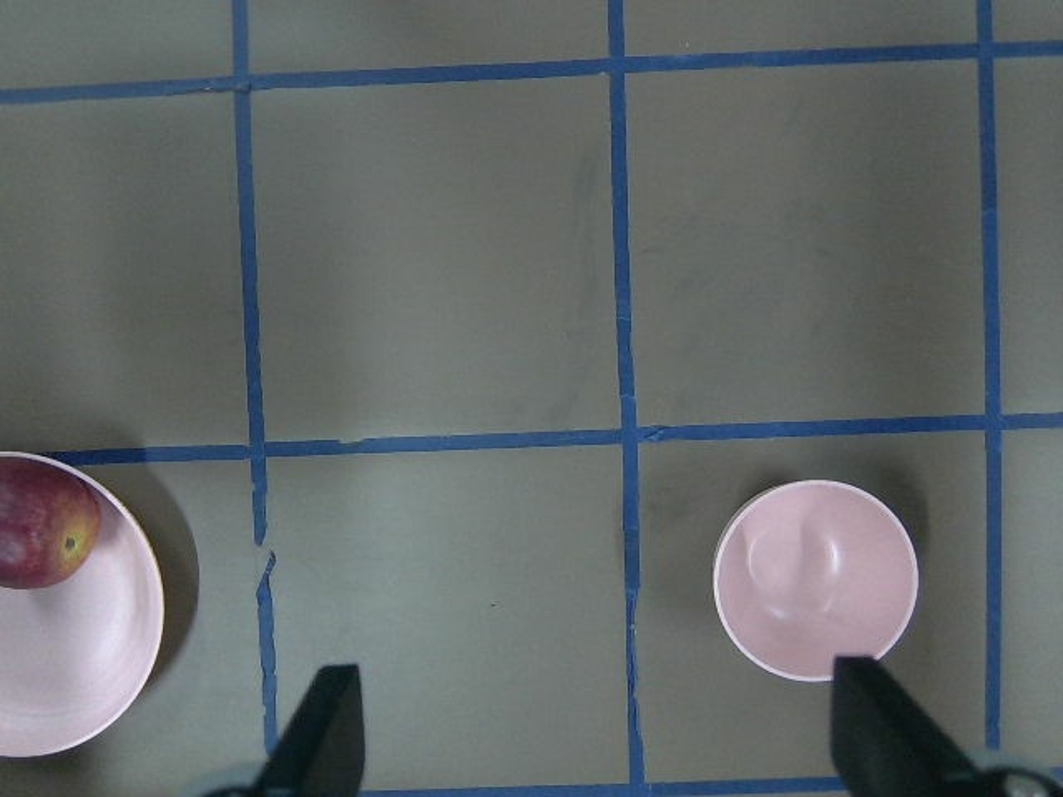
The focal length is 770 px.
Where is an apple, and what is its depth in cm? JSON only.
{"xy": [50, 510], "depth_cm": 44.6}
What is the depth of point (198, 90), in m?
0.49
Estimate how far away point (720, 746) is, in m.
0.51
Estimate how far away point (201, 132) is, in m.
0.50
